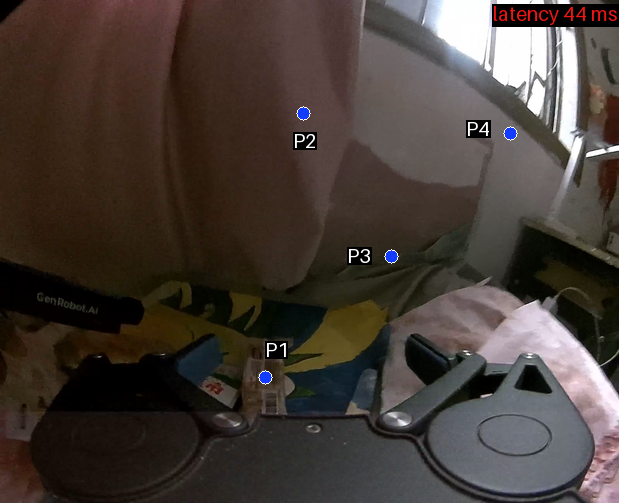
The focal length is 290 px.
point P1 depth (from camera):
25.2 cm
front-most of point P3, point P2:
Point P2
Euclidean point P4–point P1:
71.8 cm
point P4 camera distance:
52.0 cm
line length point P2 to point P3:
34.0 cm
